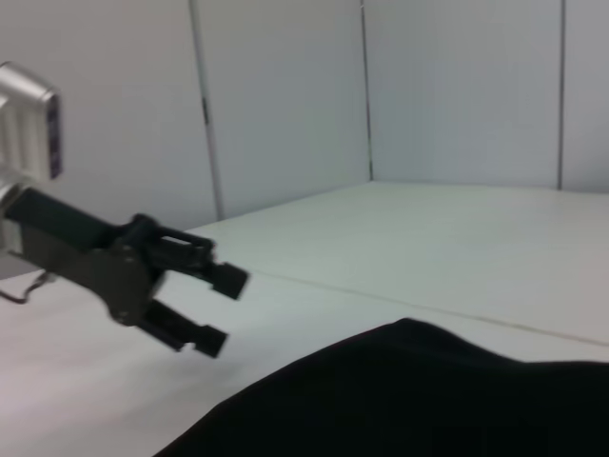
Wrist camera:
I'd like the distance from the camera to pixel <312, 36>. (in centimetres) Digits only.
109.2
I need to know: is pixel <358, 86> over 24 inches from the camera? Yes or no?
Yes.
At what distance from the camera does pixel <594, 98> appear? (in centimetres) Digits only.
92.0
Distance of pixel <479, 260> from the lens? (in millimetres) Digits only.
655
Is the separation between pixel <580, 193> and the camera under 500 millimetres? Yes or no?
No.
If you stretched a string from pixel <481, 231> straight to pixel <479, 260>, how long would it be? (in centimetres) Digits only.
13.6
